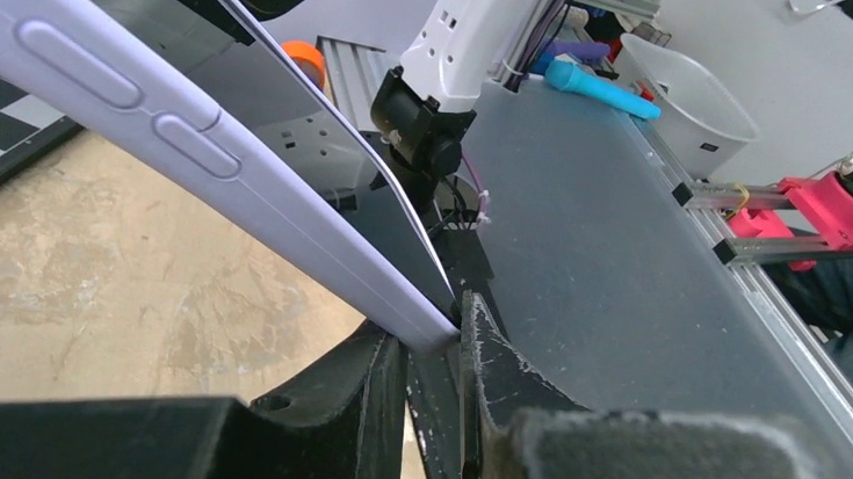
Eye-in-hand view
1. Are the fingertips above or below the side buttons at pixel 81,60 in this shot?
below
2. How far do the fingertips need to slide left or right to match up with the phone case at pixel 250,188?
1 inch left
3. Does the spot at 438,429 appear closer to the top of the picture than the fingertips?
no
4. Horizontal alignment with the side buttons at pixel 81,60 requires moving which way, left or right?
left
